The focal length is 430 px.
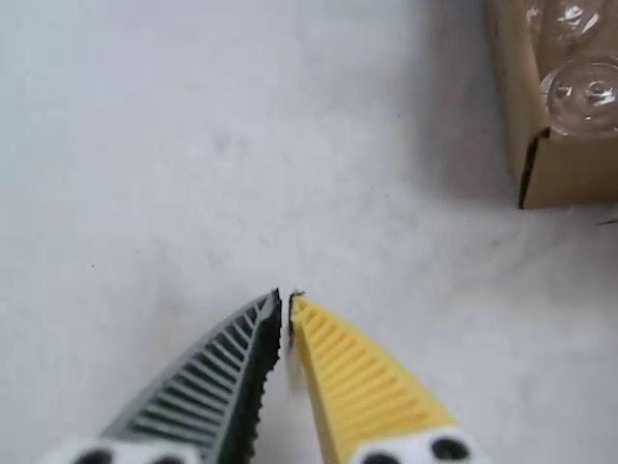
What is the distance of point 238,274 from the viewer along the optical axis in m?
0.202

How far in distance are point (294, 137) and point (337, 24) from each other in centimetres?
6.9

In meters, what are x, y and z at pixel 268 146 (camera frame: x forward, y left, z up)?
(0.222, 0.022, 0.044)

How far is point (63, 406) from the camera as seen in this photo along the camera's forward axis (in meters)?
0.211

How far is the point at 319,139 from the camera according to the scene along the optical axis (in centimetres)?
21.3

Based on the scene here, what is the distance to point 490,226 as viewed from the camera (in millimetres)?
173

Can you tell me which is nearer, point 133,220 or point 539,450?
point 539,450

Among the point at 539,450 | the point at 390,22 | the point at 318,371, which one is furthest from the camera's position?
the point at 390,22

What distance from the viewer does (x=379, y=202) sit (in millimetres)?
192

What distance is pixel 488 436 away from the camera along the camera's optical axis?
148mm

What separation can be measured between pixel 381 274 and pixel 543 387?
69 millimetres

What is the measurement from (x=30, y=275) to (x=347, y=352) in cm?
21.8

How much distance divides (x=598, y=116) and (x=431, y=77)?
0.071 m

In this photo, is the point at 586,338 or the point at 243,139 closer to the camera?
the point at 586,338

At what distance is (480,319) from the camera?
16.2 cm

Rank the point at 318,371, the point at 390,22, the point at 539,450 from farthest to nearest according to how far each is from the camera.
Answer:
the point at 390,22
the point at 539,450
the point at 318,371

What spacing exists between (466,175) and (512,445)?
0.102 metres

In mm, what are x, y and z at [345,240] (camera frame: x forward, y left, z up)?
(191, -15, -3)

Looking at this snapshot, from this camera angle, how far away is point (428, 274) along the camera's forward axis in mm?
174

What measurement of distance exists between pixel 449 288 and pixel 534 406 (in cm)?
4.8

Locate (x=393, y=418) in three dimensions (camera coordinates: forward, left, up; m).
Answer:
(0.088, -0.017, -0.037)

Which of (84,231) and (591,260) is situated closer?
(591,260)

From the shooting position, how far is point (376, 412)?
90mm
